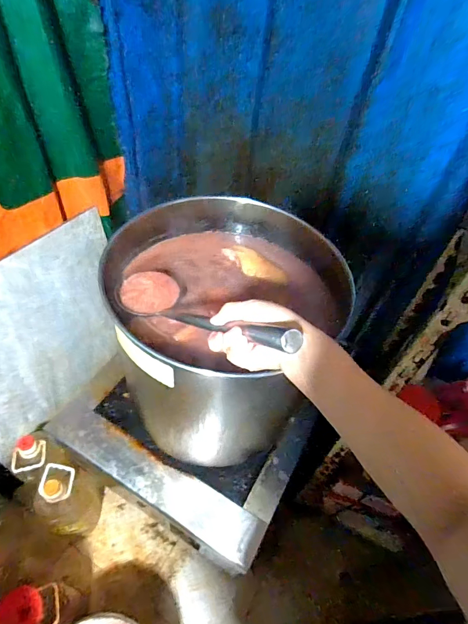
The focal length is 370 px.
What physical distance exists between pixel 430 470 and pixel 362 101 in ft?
2.438

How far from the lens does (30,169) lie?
89.4 cm

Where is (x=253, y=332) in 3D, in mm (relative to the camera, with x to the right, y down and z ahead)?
(20, 22, 397)

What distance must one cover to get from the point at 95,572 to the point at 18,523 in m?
0.302

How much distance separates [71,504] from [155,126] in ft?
3.722

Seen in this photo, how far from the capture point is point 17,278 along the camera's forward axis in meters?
0.961

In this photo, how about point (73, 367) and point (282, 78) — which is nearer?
point (282, 78)

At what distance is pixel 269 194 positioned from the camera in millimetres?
1021

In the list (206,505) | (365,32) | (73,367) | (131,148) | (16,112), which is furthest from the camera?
(73,367)

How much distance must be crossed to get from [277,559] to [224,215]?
116.2 cm

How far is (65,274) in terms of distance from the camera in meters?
1.090

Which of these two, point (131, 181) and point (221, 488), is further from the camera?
point (131, 181)

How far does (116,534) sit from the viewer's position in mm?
1247

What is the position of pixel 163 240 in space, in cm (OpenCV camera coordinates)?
(-18.3, -18.5, 95.5)

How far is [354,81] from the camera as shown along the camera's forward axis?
77.4 centimetres

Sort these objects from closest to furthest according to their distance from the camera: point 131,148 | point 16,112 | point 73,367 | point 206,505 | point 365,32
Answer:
point 365,32, point 16,112, point 206,505, point 131,148, point 73,367

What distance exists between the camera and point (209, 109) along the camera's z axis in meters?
0.974

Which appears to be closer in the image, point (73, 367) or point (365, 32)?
point (365, 32)

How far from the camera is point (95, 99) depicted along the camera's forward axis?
1019 mm

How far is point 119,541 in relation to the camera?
4.071 ft

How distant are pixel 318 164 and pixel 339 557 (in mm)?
1180

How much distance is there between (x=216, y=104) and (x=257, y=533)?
3.611ft

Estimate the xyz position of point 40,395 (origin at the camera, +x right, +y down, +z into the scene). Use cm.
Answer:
(-65.3, 28.3, 121.4)
